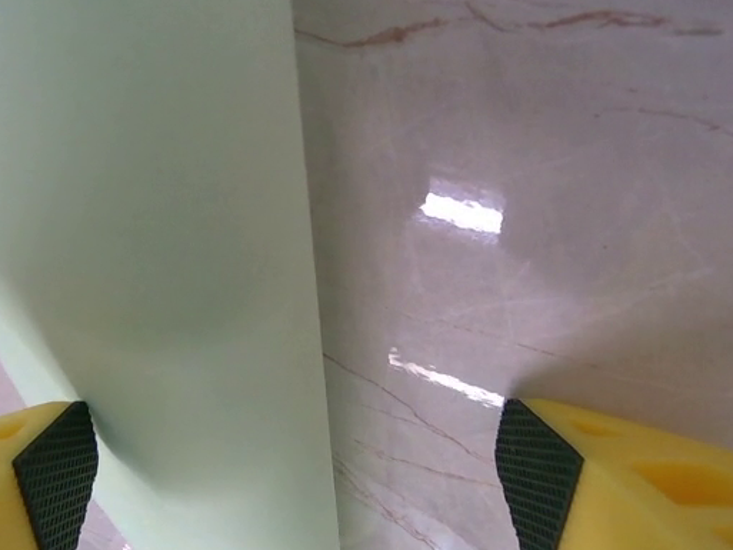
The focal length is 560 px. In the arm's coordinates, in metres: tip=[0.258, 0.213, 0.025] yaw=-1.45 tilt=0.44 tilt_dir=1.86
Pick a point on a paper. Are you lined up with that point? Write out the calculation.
Paper: at (95, 159)
Where the gripper would land: (330, 365)
Gap right in the image ≈ -0.036 m
Gap up in the image ≈ 0.041 m
Image right, in the arm's axes = (cos(yaw), sin(yaw)) = (cos(-1.45), sin(-1.45)) = (0.121, -0.993)
Image up, in the arm's axes = (-sin(yaw), cos(yaw)) = (0.993, 0.121)
Move = gap right × image right + gap up × image up = -0.036 × (0.121, -0.993) + 0.041 × (0.993, 0.121) = (0.036, 0.041) m
Target = tip + move = (0.258, 0.213) + (0.036, 0.041) = (0.294, 0.254) m
Length of the move = √(0.036² + 0.041²) = 0.055 m
Lined up (within 0.02 m)? 0.055 ≥ 0.02, so no
